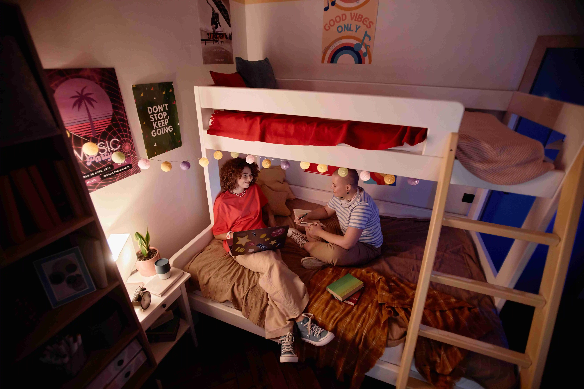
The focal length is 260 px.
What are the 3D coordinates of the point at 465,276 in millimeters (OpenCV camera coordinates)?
(1231, 585, 1860)

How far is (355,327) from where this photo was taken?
1.47 m

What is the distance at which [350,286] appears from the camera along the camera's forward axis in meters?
1.66

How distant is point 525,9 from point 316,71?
160cm

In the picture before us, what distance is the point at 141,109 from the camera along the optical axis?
1.61 metres

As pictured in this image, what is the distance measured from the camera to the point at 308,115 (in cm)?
137

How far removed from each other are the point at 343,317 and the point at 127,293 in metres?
1.15

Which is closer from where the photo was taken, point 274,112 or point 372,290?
point 274,112

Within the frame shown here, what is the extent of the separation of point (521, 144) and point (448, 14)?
1.48 metres

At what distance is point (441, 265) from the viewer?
6.28ft

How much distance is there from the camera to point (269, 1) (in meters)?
2.50

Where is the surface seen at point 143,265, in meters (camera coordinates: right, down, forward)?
(-0.93, 0.44, 1.64)

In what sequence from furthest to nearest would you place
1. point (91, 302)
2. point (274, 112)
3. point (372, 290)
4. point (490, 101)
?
1. point (490, 101)
2. point (372, 290)
3. point (274, 112)
4. point (91, 302)

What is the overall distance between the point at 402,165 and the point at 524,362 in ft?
3.42

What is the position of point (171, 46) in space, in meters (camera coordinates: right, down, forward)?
(-0.82, -1.00, 1.77)

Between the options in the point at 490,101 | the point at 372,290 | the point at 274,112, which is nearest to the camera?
the point at 274,112

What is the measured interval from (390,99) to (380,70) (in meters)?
1.37

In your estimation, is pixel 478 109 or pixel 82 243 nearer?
pixel 82 243

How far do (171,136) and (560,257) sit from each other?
2.26 m

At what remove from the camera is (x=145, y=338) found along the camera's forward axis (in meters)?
1.39

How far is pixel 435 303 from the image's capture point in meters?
1.57

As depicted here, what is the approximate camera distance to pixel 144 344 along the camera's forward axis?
55.0 inches

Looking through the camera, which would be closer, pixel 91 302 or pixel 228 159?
pixel 91 302
